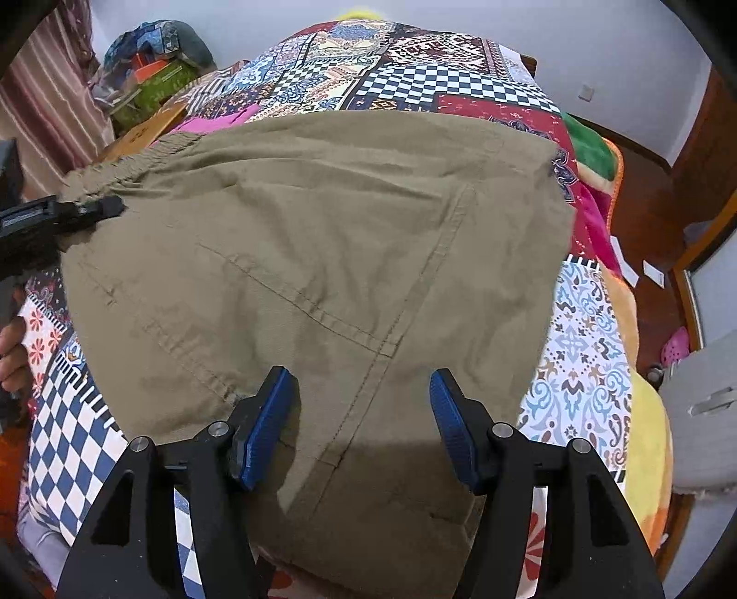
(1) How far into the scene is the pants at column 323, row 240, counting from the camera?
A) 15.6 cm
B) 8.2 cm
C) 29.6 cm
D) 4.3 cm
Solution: A)
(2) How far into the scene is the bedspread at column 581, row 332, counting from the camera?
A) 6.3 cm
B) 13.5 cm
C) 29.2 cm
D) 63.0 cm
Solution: B)
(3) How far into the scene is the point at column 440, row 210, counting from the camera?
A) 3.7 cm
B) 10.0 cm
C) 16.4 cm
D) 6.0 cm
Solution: C)
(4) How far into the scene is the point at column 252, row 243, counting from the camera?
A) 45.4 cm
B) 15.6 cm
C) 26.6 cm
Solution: B)
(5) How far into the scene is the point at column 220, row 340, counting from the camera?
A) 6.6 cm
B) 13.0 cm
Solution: B)
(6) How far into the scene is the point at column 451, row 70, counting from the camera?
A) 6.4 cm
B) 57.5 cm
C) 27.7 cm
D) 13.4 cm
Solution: C)
